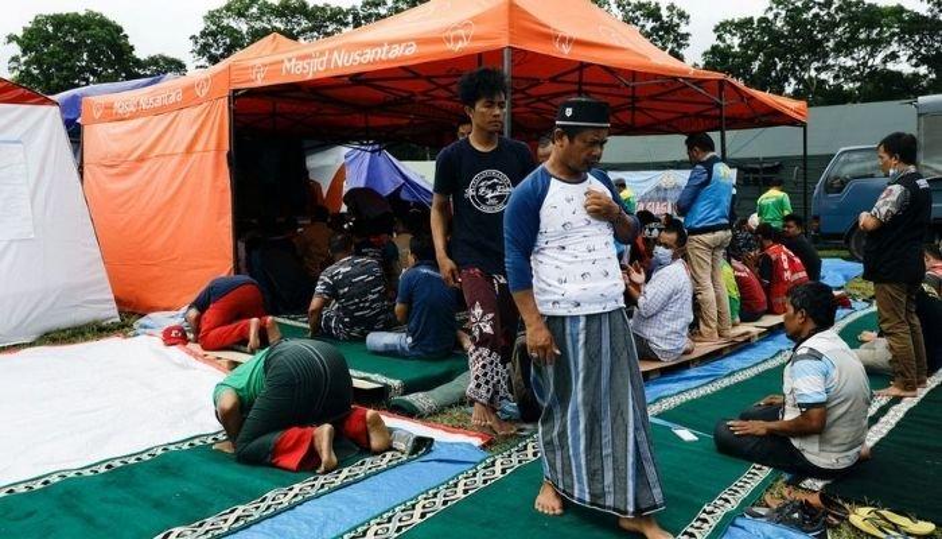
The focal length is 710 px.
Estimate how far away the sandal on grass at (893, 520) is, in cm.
277.7
